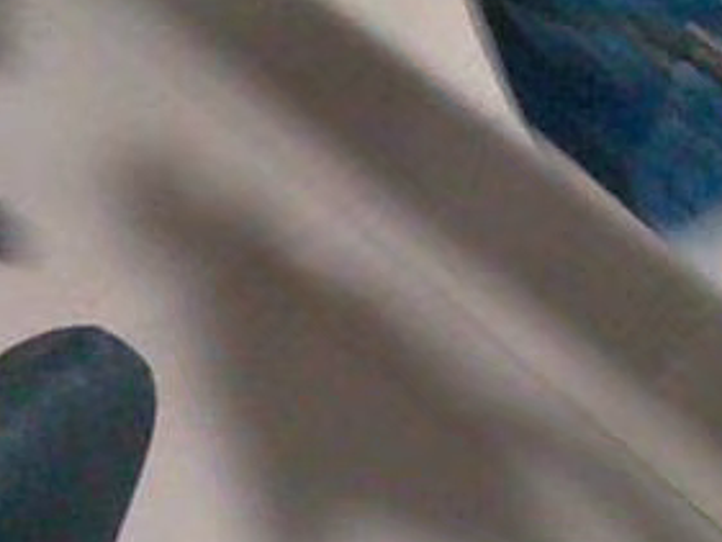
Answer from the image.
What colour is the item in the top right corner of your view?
Dark blue
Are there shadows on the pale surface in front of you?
Yes, broad, soft shadows fall across the pale surface.
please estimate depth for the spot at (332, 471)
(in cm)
About 90.7 cm
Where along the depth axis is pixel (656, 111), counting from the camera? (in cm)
About 29.2 cm
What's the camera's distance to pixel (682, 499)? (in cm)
About 98.8 cm
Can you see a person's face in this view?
No, there's no face.
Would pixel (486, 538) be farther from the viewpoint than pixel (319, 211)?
No
